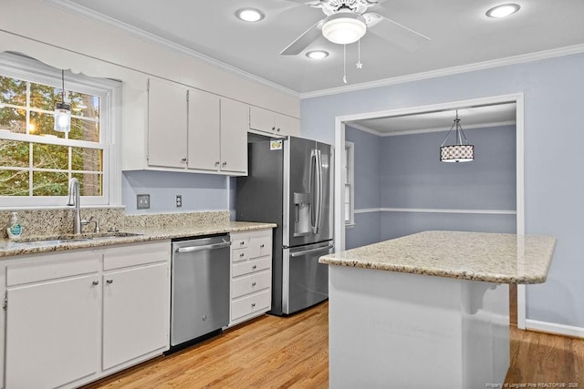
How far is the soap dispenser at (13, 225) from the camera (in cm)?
248.3
